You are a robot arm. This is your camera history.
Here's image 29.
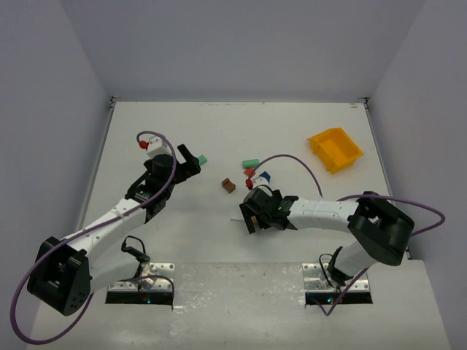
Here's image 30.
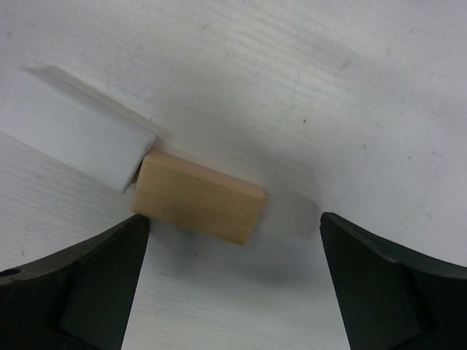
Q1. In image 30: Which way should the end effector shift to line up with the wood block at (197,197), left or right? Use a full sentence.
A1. To center on the wood block at (197,197), the arm must translate left.

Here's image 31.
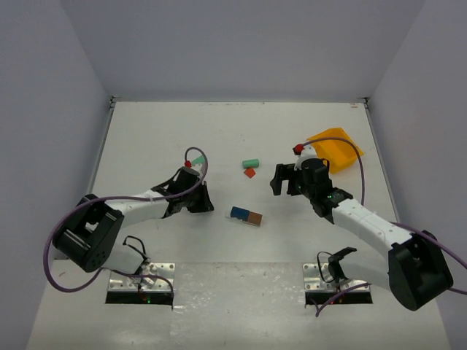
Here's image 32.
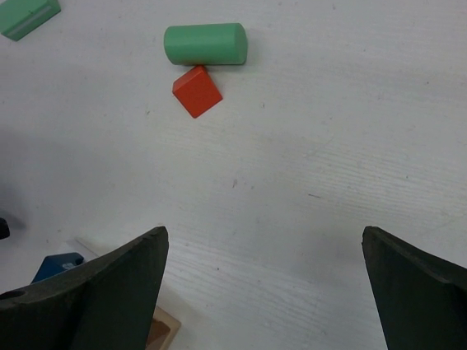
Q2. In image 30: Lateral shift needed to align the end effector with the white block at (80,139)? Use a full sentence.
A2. The lateral offset of the white block at (80,139) from the gripper fingertips is 67 millimetres to the left.

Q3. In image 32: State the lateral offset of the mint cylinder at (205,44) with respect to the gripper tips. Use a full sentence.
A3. The left/right gap between the gripper fingers and the mint cylinder at (205,44) measures 46 millimetres to the left.

